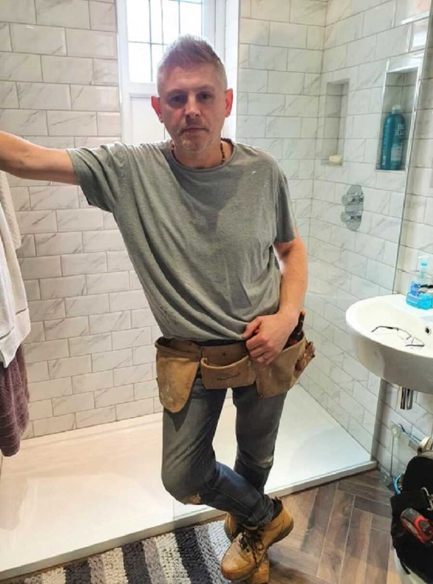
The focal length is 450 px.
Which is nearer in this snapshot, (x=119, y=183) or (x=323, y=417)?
(x=119, y=183)

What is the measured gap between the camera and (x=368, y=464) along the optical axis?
201 cm

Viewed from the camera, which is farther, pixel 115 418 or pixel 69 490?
pixel 115 418

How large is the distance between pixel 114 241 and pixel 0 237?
762 millimetres

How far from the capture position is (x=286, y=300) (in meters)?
1.29

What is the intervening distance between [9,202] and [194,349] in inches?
30.7

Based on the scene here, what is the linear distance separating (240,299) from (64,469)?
1334 millimetres

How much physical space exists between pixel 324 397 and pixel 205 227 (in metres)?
1.58

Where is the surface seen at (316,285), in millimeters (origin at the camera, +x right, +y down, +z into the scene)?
(521, -35, 2342)

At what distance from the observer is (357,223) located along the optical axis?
6.80 ft

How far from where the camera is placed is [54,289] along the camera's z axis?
6.65 feet

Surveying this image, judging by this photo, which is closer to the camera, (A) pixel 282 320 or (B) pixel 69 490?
(A) pixel 282 320

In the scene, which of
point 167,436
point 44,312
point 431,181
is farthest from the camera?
point 44,312

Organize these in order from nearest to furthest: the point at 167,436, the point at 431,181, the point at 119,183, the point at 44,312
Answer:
the point at 119,183 → the point at 167,436 → the point at 431,181 → the point at 44,312

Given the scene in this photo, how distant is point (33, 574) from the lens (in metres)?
1.52

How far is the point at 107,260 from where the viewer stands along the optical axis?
82.0 inches

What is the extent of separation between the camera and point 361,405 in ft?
6.98

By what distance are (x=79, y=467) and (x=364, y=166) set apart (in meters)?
1.84

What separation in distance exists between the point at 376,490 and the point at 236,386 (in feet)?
3.53

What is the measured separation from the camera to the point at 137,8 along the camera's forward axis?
79.4 inches

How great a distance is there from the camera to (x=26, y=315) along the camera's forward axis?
151 cm

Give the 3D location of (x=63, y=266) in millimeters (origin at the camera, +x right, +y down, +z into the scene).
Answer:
(-683, -114, 2016)

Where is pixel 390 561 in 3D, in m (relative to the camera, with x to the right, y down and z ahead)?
(0.61, 0.94, 1.58)
